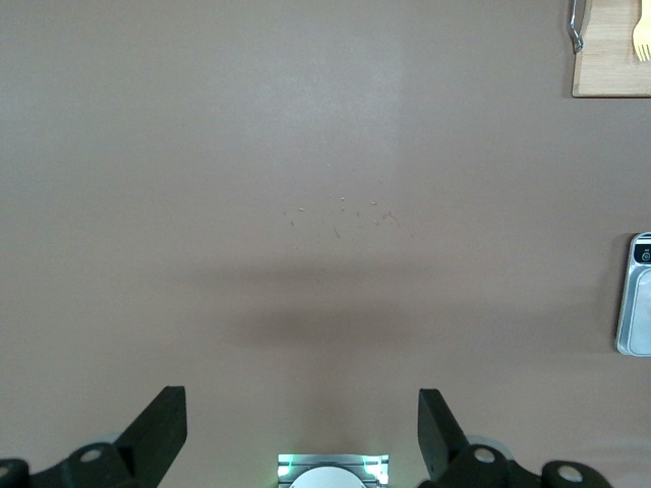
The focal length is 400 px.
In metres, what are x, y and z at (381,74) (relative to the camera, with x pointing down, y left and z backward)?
(-0.249, -0.076, -0.562)

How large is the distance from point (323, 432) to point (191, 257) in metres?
0.376

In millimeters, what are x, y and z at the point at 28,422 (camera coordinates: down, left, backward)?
(301, 517, -675)

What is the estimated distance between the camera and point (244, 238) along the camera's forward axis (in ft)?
2.004

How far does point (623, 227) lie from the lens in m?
0.613

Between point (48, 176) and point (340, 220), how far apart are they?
1.459 ft

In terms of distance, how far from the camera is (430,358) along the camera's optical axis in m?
0.657

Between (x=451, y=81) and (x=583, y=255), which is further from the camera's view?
(x=583, y=255)

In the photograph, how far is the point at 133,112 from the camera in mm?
569

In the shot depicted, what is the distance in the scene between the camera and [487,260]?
62.3 cm

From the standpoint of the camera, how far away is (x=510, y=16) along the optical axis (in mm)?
548

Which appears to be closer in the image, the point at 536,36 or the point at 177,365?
the point at 536,36

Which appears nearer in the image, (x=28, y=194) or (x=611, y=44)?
(x=611, y=44)

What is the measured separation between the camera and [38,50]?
550 millimetres

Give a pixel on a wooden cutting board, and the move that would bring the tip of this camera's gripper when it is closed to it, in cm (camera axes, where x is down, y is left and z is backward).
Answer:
[610, 52], offset (-33.8, -40.7, -38.5)

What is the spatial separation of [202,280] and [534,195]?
532mm

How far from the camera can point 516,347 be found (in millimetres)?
655

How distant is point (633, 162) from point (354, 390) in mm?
565
